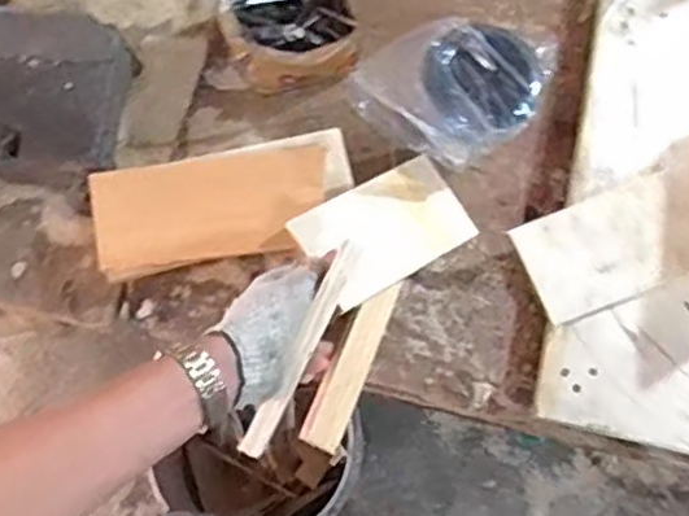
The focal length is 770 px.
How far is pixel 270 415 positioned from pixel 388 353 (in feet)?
0.41

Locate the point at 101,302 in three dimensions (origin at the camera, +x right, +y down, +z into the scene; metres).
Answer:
(-0.217, 0.040, 0.696)

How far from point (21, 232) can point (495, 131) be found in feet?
1.45

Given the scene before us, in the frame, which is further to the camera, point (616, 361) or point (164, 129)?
point (164, 129)

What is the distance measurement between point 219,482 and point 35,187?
2.209 ft

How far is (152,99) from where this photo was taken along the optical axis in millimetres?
767

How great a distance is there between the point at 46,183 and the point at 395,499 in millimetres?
872

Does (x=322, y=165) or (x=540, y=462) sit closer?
(x=322, y=165)

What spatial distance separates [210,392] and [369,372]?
181 millimetres

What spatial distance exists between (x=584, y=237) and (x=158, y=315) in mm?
380

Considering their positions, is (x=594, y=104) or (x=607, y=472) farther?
(x=607, y=472)

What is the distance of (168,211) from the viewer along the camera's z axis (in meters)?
0.68

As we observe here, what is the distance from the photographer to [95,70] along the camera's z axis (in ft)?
2.31

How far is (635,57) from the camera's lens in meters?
0.71

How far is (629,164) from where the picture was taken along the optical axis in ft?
2.22

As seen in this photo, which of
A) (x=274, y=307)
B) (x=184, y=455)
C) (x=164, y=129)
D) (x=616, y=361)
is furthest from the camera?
(x=184, y=455)

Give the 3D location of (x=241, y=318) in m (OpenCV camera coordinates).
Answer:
(-0.073, 0.043, 0.554)

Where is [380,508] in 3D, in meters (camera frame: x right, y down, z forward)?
(0.063, 0.436, 1.344)

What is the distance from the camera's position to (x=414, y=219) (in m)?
0.68

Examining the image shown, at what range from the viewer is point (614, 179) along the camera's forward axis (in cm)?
67.3

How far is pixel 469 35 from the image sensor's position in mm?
680

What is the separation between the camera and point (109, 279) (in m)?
0.68

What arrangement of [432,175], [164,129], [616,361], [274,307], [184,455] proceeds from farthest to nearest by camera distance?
[184,455], [164,129], [432,175], [616,361], [274,307]
